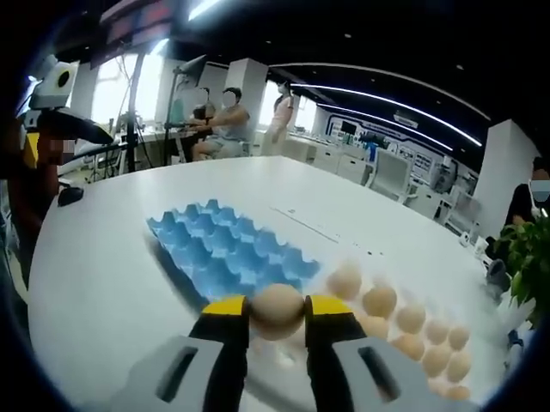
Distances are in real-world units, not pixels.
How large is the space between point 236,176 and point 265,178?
103 millimetres

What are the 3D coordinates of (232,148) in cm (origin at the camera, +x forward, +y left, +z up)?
(202.0, 53.7, 76.5)

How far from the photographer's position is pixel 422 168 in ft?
18.013

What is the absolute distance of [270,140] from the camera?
2.241 meters

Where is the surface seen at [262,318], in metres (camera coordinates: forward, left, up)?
(0.099, 0.009, -0.067)

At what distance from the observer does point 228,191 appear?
465mm

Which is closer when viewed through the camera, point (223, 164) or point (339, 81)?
point (223, 164)

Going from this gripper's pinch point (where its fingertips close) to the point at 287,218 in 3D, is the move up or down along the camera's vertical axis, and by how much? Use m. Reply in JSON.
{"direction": "up", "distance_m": 0.041}

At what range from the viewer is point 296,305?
10.3cm

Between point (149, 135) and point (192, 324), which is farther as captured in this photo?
point (149, 135)

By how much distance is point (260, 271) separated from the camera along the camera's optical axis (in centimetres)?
21.0

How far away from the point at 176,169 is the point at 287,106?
1.933 m

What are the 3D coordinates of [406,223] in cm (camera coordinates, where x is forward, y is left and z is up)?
(53.3, -46.5, -4.2)

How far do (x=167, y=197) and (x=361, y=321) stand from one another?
17.33 inches

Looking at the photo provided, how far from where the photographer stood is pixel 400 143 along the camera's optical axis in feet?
19.049

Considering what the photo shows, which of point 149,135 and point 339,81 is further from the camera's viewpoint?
point 339,81

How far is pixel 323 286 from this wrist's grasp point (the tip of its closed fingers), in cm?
8.5

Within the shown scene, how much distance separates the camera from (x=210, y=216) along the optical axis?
10.93 inches

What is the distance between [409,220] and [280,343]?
690mm

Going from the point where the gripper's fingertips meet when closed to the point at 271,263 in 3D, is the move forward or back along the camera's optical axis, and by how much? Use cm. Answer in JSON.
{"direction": "forward", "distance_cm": 8.4}

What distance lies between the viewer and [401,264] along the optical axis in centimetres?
30.7

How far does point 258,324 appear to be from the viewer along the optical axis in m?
0.100

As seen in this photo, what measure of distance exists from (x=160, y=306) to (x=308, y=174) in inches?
29.97

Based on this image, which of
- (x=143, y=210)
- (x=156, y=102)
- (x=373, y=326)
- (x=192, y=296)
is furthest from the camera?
(x=156, y=102)

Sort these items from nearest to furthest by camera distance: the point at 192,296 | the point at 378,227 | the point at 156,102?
the point at 192,296 → the point at 378,227 → the point at 156,102

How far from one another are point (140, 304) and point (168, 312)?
0.123 ft

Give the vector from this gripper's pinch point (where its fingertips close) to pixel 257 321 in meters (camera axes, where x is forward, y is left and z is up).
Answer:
(-0.027, 0.024, -0.015)
